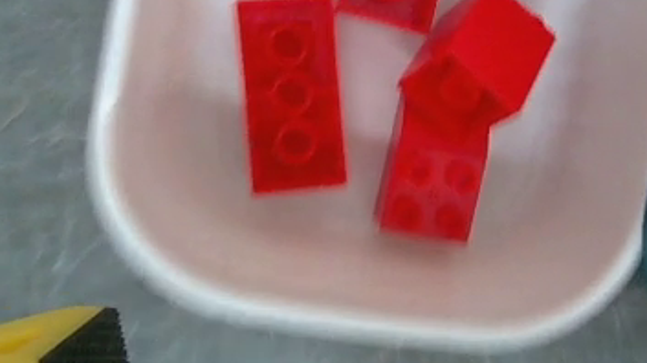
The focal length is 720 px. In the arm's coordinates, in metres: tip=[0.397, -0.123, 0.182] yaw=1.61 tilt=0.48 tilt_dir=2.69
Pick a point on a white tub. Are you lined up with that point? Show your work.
White tub: pixel (165, 186)
Where the gripper would land: (318, 171)
Gap right in the image ≈ -0.048 m
Gap up in the image ≈ -0.002 m
Image right, in the arm's axes = (cos(yaw), sin(yaw)) = (cos(1.61), sin(1.61)) = (-0.039, 0.999)
Image up, in the arm's axes = (-sin(yaw), cos(yaw)) = (-0.999, -0.039)
Move = gap right * image right + gap up * image up = -0.048 * (-0.039, 0.999) + (-0.002) * (-0.999, -0.039) = (0.004, -0.048) m
New position = tip + move = (0.397, -0.123) + (0.004, -0.048) = (0.401, -0.171) m
Distance to move = sqrt(0.004^2 + (-0.048)^2) = 0.048 m
Lined up (within 0.02 m)? 0.048 >= 0.02, so no
